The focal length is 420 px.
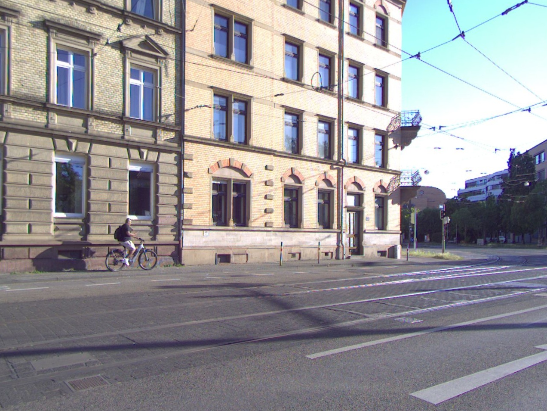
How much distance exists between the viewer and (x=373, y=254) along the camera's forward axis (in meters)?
23.4

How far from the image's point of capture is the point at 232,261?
55.0 feet

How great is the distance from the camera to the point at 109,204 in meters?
15.0

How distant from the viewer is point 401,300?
8.46m

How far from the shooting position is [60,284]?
941 cm

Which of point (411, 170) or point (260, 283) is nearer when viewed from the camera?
point (260, 283)

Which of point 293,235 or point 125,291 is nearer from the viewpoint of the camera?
point 125,291

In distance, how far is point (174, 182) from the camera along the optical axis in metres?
16.7

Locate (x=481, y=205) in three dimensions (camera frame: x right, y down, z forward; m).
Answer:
(37.53, 0.15, 80.72)

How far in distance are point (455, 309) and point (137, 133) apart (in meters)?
12.4

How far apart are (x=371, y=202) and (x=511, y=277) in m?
12.2

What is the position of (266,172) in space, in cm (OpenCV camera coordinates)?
(-35, -144, 1984)

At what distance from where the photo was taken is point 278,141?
20.5 m

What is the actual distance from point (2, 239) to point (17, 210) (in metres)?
0.97

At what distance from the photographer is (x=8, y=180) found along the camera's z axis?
501 inches

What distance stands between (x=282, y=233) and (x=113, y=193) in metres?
8.52

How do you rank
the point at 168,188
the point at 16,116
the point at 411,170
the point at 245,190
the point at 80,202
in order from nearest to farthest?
the point at 16,116
the point at 80,202
the point at 168,188
the point at 245,190
the point at 411,170

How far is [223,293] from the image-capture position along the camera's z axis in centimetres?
853

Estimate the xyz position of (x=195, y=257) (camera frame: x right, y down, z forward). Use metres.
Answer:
(-3.19, 2.02, 17.00)

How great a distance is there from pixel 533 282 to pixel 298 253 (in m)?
10.4

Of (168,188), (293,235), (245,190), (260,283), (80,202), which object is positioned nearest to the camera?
(260,283)

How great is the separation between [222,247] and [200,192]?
2.54 meters
